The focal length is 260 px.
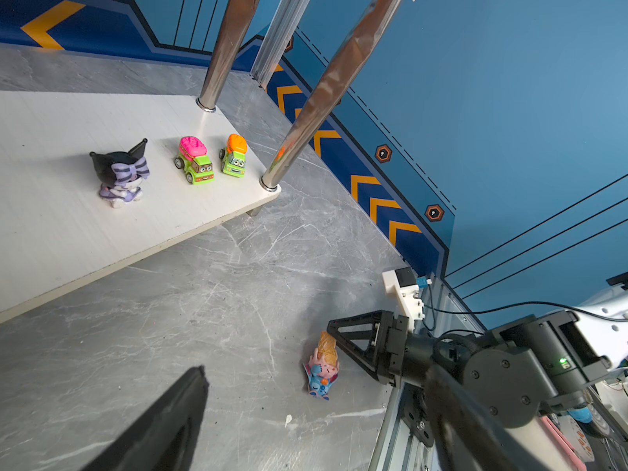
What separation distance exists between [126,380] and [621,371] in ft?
1.611

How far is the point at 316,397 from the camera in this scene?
351mm

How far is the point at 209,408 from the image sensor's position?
0.278 m

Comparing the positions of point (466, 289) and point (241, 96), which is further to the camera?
point (466, 289)

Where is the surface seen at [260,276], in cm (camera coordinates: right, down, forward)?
(-8.1, 5.8, 39.6)

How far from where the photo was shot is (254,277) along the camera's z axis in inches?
15.38

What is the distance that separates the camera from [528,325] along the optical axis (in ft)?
0.951

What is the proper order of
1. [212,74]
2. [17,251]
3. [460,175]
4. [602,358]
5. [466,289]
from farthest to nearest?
[466,289] > [460,175] > [212,74] > [602,358] > [17,251]

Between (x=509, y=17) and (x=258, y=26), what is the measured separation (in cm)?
55.3

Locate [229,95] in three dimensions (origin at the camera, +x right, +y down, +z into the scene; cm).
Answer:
(-19.4, -29.9, 59.8)

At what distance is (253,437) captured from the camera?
287mm

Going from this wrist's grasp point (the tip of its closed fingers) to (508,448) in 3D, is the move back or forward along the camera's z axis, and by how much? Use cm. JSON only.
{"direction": "back", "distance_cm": 3.4}

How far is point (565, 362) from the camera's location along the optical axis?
0.269m

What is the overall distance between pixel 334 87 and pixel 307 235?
265 mm

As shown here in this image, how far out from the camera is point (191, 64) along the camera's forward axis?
60.9 centimetres

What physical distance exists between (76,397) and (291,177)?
17.85 inches

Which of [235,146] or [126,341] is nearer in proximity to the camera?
[126,341]

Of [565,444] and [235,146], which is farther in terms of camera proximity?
[565,444]

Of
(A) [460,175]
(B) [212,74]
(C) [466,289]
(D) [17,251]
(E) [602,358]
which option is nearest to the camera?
(D) [17,251]

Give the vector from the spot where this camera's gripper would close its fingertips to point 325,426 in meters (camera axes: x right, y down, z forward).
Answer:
(0.015, 0.178, 0.244)

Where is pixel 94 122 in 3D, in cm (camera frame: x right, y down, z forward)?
(-24.4, -11.7, 29.3)

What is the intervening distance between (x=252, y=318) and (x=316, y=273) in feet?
0.490

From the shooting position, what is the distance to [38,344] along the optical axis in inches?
9.03

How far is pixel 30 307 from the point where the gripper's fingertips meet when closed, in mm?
236

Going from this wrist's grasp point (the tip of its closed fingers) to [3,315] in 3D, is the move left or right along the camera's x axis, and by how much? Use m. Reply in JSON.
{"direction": "left", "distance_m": 0.216}

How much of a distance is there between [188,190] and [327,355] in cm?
26.3

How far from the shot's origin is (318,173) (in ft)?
2.144
